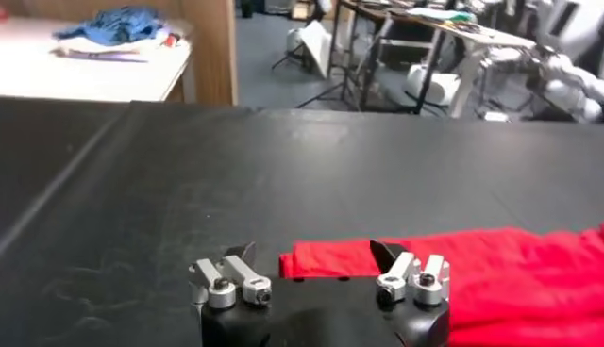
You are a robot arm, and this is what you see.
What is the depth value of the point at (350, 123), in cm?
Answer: 57.4
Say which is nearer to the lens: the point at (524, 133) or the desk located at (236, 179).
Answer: desk located at (236, 179)
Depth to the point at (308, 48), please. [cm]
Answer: 319.9
